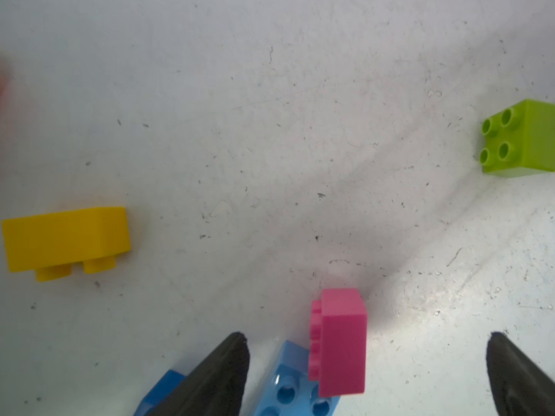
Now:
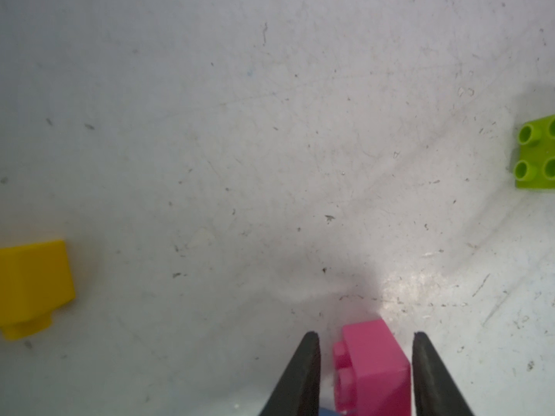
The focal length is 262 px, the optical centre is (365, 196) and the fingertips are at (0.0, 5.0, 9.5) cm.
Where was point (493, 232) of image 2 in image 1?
[463, 211]
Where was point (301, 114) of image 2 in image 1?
[299, 113]
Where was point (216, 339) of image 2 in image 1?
[231, 289]
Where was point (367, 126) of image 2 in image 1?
[351, 122]
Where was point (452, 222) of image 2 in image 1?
[426, 201]
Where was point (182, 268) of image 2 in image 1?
[207, 231]
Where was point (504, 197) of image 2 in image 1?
[472, 181]
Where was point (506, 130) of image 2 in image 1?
[472, 124]
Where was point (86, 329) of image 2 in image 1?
[136, 274]
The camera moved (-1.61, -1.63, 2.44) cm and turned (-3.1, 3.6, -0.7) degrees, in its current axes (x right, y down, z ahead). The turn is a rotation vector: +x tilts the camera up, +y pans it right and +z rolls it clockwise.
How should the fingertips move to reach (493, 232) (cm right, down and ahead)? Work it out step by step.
Same point in image 1: (463, 211)
Lens distortion: small
Corrected for the turn = (463, 211) rotated by (3.1, -3.6, 0.7) degrees = (444, 198)
Disparity in x = 444 - 493 = -49 px
Pixels from centre = 444 - 365 = 79 px
Depth = (focal length * move right - pixels from centre * move ahead) / disparity = (262 * (-1.61) - 79 * 2.44) / (-49) = (-421.82 - 192.76) / (-49) = -614.58 / (-49) = 12.5 cm
Right of the camera = (x - centre x) * depth / focal length = (493 - 365) * 12.5 / 262 = 6.1 cm
Down from the camera = (y - centre y) * depth / focal length = (232 - 196) * 12.5 / 262 = 1.7 cm
From the fingertips = (right, down, depth) - fingertips = (6.1, 1.7, 12.5) - (0.0, 5.0, 9.5) = (6.1, -3.3, 3.0) cm
Between the fingers? no
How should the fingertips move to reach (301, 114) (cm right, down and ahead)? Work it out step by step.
Same point in image 1: (299, 113)
Lens distortion: small
Corrected for the turn = (299, 113) rotated by (3.1, -3.6, 0.7) degrees = (281, 94)
Disparity in x = 281 - 301 = -20 px
Pixels from centre = 281 - 365 = -84 px
Depth = (focal length * move right - pixels from centre * move ahead) / disparity = (262 * (-1.61) - (-84) * 2.44) / (-20) = (-421.82 - (-204.96)) / (-20) = -216.86 / (-20) = 10.8 cm
Right of the camera ≈ -2.6 cm
Down from the camera ≈ -3.2 cm
From the fingertips = (right, down, depth) - fingertips = (-2.6, -3.2, 10.8) - (0.0, 5.0, 9.5) = (-2.6, -8.2, 1.3) cm
Between the fingers? no
